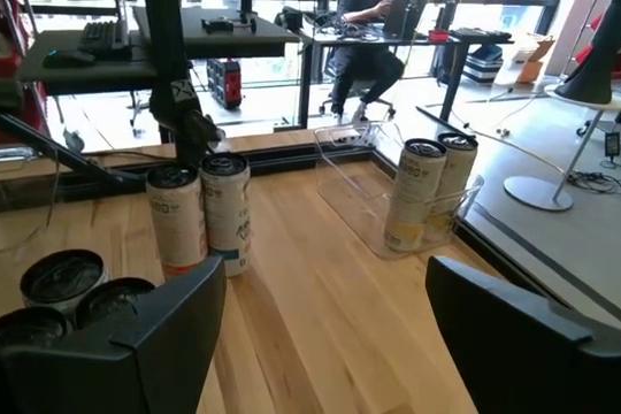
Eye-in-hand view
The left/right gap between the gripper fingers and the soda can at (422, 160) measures 148 millimetres to the right.
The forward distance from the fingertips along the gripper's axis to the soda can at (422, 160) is 366 millimetres.
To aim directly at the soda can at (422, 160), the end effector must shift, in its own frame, down.
